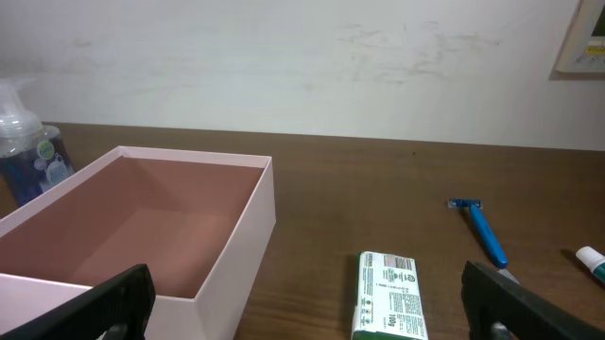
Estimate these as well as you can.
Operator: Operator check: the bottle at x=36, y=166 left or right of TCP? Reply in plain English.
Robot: To line up with the bottle at x=36, y=166, the gripper must shift left.
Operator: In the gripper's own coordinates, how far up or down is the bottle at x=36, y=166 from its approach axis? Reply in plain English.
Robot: In gripper coordinates, the vertical correction needed to align with the bottle at x=36, y=166 is 8.2 centimeters down.
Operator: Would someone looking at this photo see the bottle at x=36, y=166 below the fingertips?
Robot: No.
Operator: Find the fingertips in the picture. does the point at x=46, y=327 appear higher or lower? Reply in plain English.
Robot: The point at x=46, y=327 is lower in the picture.
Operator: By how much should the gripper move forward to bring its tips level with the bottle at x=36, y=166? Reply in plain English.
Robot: The along-axis distance from the fingertips to the bottle at x=36, y=166 works out to 26.8 centimeters.
